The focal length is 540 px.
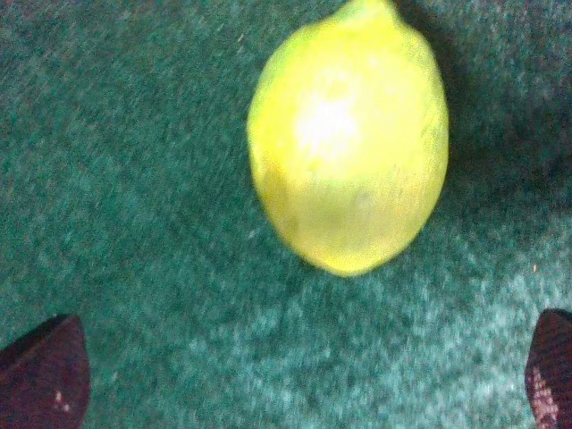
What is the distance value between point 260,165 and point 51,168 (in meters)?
0.098

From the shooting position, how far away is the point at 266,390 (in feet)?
0.850

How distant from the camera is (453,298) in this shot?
0.240 m

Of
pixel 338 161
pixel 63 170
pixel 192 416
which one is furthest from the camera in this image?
pixel 192 416

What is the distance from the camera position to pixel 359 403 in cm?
26.1

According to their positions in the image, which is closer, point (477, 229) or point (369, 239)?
point (369, 239)

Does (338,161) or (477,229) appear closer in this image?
(338,161)

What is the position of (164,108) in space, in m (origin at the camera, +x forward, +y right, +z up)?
(0.213, -0.047, 0.040)

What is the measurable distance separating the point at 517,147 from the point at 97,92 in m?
0.165

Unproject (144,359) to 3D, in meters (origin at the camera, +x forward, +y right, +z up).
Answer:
(0.253, -0.065, -0.068)

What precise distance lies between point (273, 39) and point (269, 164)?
58mm

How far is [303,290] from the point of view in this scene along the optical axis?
0.240m

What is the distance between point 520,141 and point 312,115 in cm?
10.3

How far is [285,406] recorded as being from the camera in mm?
262

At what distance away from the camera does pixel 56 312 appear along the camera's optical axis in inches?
9.63

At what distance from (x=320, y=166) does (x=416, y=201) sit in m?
0.032

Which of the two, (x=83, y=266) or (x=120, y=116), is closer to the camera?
(x=120, y=116)

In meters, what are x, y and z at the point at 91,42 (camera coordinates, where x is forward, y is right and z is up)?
(0.205, -0.072, 0.063)

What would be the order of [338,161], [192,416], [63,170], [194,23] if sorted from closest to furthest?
[338,161] < [194,23] < [63,170] < [192,416]

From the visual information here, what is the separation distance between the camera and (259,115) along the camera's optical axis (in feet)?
0.562

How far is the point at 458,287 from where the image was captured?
0.782 ft

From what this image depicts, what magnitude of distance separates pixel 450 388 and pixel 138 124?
18.3 centimetres

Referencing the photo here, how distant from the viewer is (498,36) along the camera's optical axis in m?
0.202
